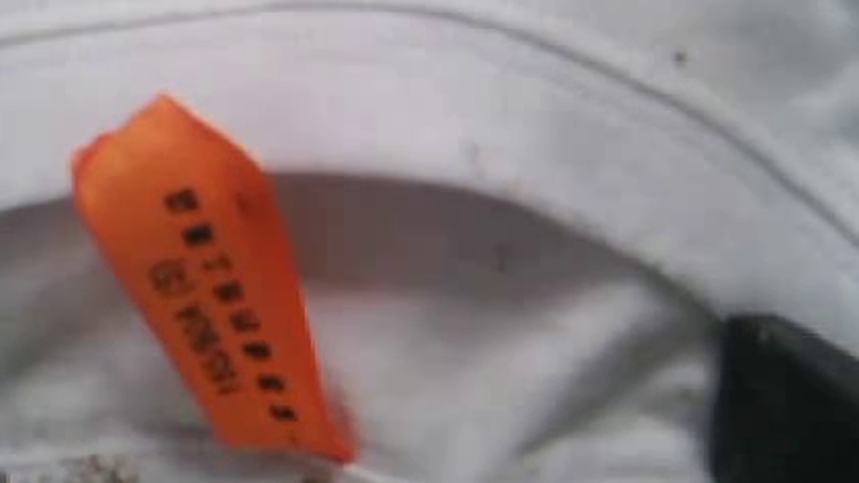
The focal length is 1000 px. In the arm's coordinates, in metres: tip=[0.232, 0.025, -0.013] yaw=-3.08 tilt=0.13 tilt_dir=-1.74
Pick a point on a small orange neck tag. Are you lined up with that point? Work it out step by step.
Small orange neck tag: at (213, 289)
Going straight down, the gripper lands at: (321, 398)
Error right in the image ≈ -0.012 m
Error up in the image ≈ 0.017 m
Image right, in the arm's axes = (cos(yaw), sin(yaw)) = (cos(-3.08), sin(-3.08)) = (-0.998, -0.062)
Image up, in the arm's axes = (-sin(yaw), cos(yaw)) = (0.062, -0.998)
Move = error right · image right + error up · image up = -0.012 · (-0.998, -0.062) + 0.017 · (0.062, -0.998) = (0.013, -0.016) m
New position = tip + move = (0.232, 0.025) + (0.013, -0.016) = (0.245, 0.009) m
Length of the move = √(0.013² + (-0.016)²) = 0.021 m
Lined up (within 0.02 m)? 0.021 ≥ 0.02, so no
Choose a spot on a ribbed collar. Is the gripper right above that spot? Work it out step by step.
Ribbed collar: at (332, 74)
Going straight down, the gripper lands at: (321, 398)
Error right in the image ≈ 0.000 m
Error up in the image ≈ 0.040 m
Image right, in the arm's axes = (cos(yaw), sin(yaw)) = (cos(-3.08), sin(-3.08)) = (-0.998, -0.062)
Image up, in the arm's axes = (-sin(yaw), cos(yaw)) = (0.062, -0.998)
Move = error right · image right + error up · image up = 0.000 · (-0.998, -0.062) + 0.040 · (0.062, -0.998) = (0.002, -0.040) m
New position = tip + move = (0.232, 0.025) + (0.002, -0.040) = (0.234, -0.015) m
Length of the move = √(0.002² + (-0.040)²) = 0.040 m
Lined up (within 0.02 m)? 0.040 ≥ 0.02, so no
